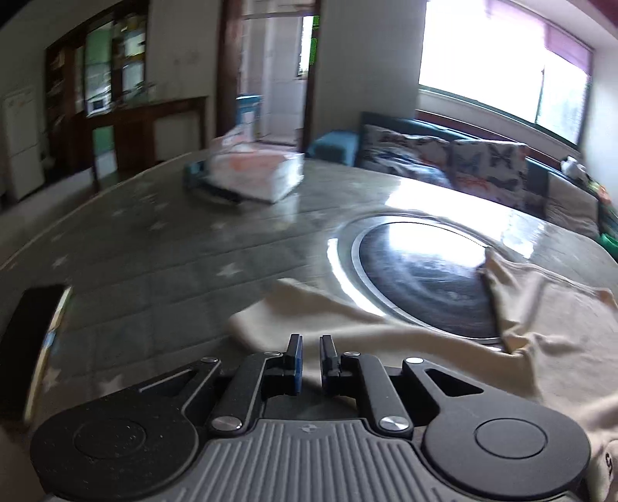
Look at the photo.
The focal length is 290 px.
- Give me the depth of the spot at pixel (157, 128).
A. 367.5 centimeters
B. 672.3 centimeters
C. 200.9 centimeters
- C
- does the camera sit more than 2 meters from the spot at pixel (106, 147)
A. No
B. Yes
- B
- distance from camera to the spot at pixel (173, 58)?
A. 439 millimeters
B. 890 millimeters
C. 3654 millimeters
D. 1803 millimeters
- D
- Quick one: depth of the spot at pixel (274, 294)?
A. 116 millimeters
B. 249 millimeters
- B
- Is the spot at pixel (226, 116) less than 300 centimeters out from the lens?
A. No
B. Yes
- B
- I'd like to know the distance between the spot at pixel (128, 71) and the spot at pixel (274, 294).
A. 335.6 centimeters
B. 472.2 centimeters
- A
